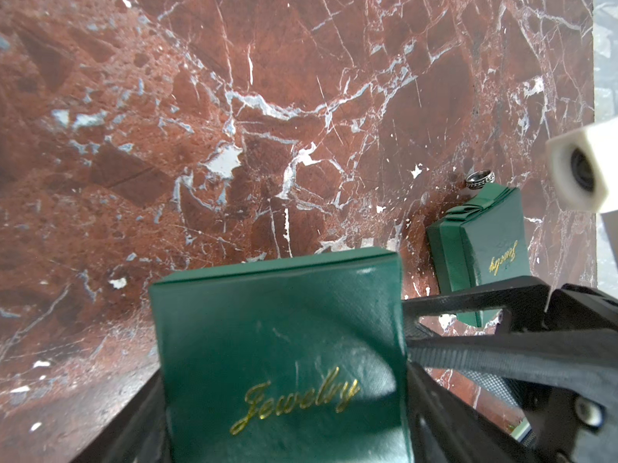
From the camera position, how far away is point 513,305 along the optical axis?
0.143 meters

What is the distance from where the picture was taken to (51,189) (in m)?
0.109

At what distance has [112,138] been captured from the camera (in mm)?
119

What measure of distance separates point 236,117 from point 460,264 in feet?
0.638

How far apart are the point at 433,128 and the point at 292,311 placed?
21.4cm

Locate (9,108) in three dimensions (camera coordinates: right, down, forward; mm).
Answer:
(-123, -47, 101)

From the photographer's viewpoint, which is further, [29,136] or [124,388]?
[124,388]

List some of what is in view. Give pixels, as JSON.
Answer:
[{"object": "ring", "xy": [481, 179]}]

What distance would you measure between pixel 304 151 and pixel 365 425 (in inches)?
5.45

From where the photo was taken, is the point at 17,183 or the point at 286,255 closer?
the point at 17,183

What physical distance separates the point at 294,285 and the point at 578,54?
53.3 cm

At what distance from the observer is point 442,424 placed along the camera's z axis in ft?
0.242

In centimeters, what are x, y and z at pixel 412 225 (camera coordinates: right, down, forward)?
(8.7, -0.5, 22.3)

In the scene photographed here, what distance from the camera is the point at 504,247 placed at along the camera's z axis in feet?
0.729

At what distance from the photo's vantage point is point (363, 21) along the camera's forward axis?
18.8 cm

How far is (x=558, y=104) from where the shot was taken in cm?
34.9

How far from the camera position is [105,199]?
0.119 metres
